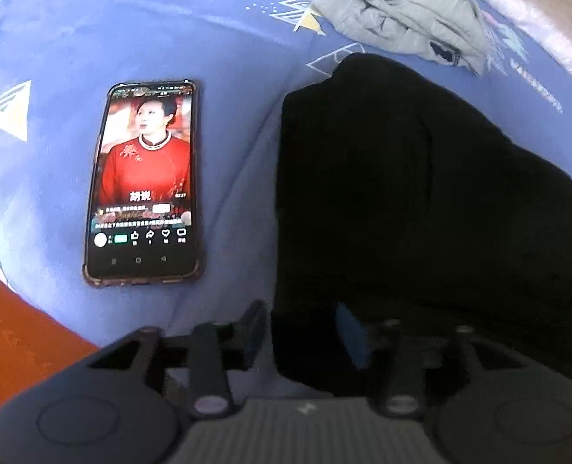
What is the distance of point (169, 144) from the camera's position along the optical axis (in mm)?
216

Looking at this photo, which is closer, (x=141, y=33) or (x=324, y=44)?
(x=141, y=33)

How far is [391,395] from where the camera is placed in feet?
0.194

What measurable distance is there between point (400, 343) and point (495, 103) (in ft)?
1.468

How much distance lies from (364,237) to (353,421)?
0.151m

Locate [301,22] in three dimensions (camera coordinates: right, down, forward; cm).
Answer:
(1.4, -23.9, 31.5)

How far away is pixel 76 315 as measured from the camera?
17.0 cm

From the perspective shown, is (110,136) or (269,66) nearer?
(110,136)

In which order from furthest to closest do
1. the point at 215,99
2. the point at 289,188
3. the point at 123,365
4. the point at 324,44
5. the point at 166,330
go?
the point at 324,44 → the point at 215,99 → the point at 289,188 → the point at 166,330 → the point at 123,365

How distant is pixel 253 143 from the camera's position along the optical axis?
0.797 feet

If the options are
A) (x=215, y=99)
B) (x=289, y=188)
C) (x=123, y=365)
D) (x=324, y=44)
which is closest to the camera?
(x=123, y=365)

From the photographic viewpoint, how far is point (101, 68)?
23.4cm

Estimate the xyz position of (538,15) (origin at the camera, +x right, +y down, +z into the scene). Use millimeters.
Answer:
(645, -575, 499)

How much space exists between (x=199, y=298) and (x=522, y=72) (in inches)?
26.38

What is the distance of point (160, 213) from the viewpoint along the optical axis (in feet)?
0.649

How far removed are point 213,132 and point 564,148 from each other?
0.579m

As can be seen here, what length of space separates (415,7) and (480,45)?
0.124 m

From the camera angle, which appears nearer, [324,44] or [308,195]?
[308,195]

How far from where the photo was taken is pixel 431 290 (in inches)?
7.35

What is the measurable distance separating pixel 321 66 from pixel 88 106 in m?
0.223

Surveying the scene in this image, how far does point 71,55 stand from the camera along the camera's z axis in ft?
0.759

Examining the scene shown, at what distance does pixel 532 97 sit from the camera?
424mm

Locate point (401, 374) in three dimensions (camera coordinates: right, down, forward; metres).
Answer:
(0.027, 0.034, 0.068)
